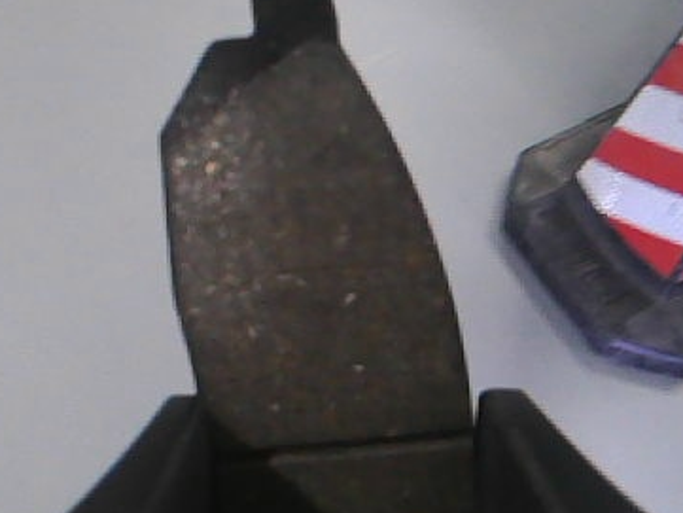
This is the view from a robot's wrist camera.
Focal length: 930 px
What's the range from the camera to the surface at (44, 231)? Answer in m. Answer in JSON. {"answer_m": 1.244}
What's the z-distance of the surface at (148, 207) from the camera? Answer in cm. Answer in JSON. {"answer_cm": 127.3}
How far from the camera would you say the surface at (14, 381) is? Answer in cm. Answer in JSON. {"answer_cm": 113.8}
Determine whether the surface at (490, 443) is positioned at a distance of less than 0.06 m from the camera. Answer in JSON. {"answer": false}
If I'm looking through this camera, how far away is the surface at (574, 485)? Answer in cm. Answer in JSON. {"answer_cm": 9.6}
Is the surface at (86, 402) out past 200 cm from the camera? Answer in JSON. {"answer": false}
